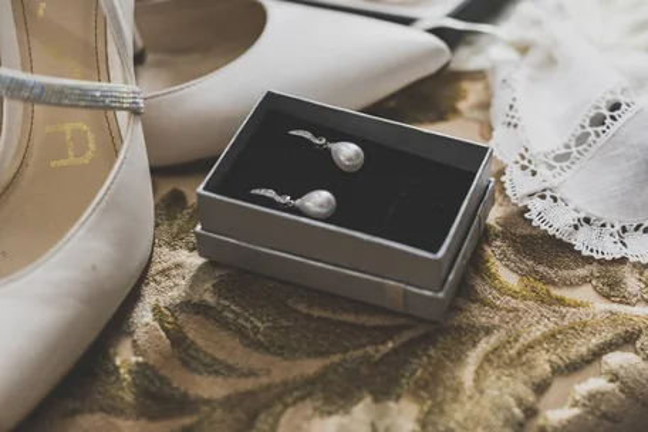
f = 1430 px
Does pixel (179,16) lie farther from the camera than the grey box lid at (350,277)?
yes
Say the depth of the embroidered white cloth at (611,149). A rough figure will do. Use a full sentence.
The camera is separated from the embroidered white cloth at (611,149) by 0.45 m.
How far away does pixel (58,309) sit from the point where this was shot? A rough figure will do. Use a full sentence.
Pixel (58,309) has a depth from the camera of 0.40 m.
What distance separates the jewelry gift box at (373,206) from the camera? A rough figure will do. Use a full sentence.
Measured from the camera, the jewelry gift box at (373,206) is 0.43 m away.
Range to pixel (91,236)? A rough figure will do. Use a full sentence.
The depth of pixel (91,236) is 0.41 m.
